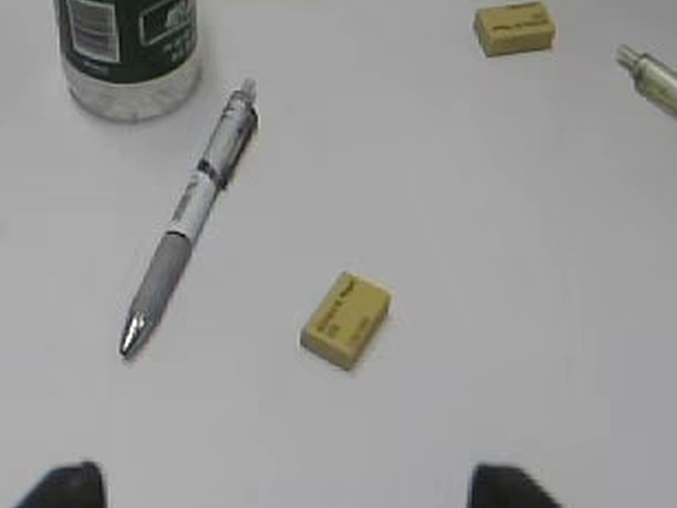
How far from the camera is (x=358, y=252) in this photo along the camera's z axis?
1.427ft

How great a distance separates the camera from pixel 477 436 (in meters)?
0.390

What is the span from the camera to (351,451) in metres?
0.382

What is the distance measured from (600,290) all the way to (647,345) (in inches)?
1.11

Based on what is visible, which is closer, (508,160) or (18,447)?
(18,447)

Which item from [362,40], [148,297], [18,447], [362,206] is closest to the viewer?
[18,447]

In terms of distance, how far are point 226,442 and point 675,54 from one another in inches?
11.39

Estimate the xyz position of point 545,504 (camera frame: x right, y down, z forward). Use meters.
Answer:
(0.020, 0.025, 0.109)

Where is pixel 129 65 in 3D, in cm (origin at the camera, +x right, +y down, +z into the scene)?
(-8.6, -7.7, 43.8)

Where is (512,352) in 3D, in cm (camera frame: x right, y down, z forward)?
(6.5, 3.7, 41.2)

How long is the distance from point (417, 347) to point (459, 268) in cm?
4.2

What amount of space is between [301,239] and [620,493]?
5.99 inches

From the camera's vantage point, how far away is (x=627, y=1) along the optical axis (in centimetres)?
54.3

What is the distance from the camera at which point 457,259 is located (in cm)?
43.7

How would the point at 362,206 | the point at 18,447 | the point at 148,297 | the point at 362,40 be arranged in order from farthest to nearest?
the point at 362,40 → the point at 362,206 → the point at 148,297 → the point at 18,447

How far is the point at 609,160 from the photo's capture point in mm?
476

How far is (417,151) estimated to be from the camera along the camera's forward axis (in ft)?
1.546

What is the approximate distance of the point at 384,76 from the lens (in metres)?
0.498

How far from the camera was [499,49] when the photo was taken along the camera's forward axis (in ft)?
1.670

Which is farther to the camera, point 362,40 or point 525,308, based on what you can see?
point 362,40

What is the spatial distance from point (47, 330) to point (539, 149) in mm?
223

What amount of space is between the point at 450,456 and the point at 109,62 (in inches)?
8.09
